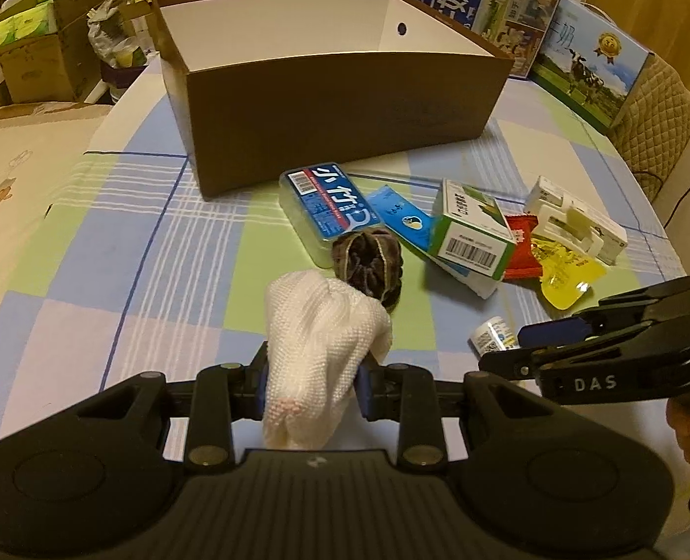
Input: The brown box located at <339, 116> and the checked tablecloth located at <187, 253>: distance? No need to be exact.
Output: Approximately 17 centimeters.
Input: Hey, which is nearer the camera, the surface at <319, 49> or the brown box located at <339, 116>?
Output: The brown box located at <339, 116>.
Input: Is the surface at <189, 241> out past 40 centimeters from the camera?
Output: No.
Input: Check whether the checked tablecloth located at <187, 253> lies at a greater depth than the surface at <27, 218>.
Output: No.
Input: How far away does the surface at <27, 100> sit from the point where this was shot? No need to be exact.
Output: Approximately 72 centimeters.
Input: Distance from camera: which is greater, the surface at <625, 240> or the surface at <203, 243>?
Output: The surface at <625, 240>.
Input: is the camera less than 17 centimeters away from the surface at <213, 278>
Output: No.
